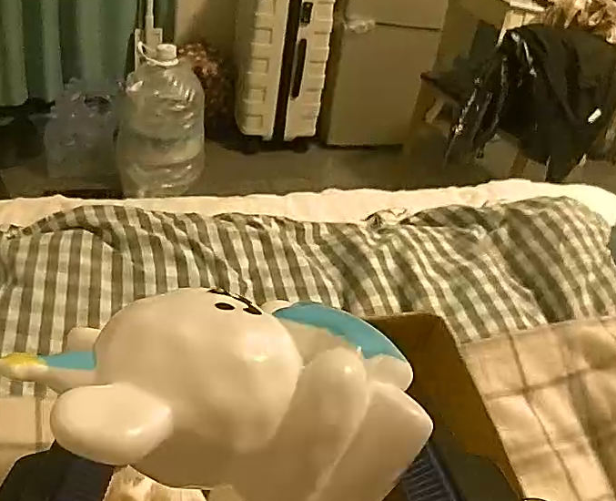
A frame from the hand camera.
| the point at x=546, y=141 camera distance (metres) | 1.38 |
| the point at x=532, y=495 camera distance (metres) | 0.34 |
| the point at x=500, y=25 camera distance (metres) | 1.95 |
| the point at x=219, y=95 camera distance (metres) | 1.97 |
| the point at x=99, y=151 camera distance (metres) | 1.72 |
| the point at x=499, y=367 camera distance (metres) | 0.41 |
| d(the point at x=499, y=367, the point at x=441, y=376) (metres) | 0.10 |
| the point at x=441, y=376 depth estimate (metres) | 0.33 |
